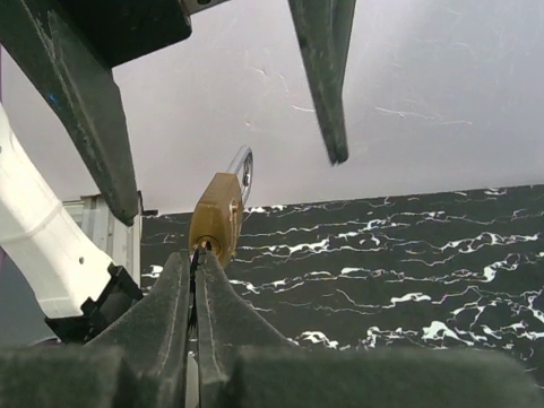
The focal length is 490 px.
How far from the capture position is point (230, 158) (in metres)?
0.77

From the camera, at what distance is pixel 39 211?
1.264 ft

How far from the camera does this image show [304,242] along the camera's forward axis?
2.388ft

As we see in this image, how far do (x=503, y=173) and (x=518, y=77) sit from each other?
0.577 feet

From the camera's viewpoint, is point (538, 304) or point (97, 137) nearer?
point (97, 137)

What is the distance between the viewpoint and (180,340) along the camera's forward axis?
83 mm

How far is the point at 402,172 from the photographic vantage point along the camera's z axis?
849mm

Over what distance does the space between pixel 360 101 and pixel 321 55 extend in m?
0.62

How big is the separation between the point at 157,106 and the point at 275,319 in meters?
0.34

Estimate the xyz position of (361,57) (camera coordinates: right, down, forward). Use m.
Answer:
(0.121, -0.204, 0.703)

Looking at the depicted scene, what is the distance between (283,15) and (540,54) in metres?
0.38

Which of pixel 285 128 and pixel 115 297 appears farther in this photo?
pixel 285 128

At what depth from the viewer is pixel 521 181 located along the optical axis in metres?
0.90

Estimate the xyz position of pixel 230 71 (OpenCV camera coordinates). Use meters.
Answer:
(-0.060, -0.183, 0.677)

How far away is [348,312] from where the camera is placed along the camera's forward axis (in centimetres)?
63.4

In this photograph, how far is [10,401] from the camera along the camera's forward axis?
1.18 inches

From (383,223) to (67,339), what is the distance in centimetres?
50.1

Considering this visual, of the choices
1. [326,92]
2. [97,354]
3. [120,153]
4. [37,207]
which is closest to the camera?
[97,354]

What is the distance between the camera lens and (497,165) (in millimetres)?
878

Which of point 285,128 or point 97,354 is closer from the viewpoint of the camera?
point 97,354

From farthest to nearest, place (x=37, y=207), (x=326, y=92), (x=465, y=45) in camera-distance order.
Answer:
(x=465, y=45)
(x=37, y=207)
(x=326, y=92)

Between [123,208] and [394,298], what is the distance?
548 mm

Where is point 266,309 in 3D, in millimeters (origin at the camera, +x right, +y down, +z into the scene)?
(-9, 132, 625)
